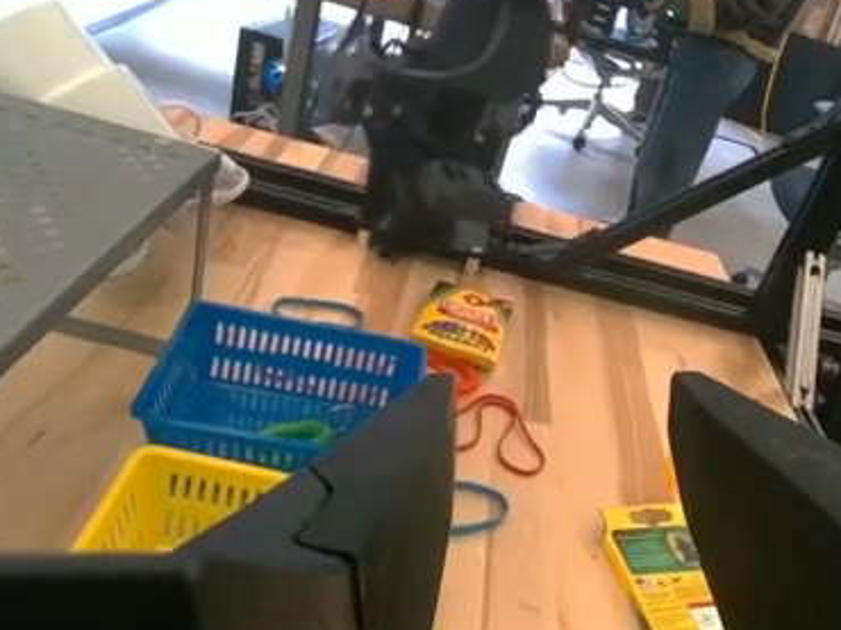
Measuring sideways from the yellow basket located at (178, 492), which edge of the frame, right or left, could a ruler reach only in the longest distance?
right
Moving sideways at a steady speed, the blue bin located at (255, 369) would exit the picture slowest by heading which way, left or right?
right
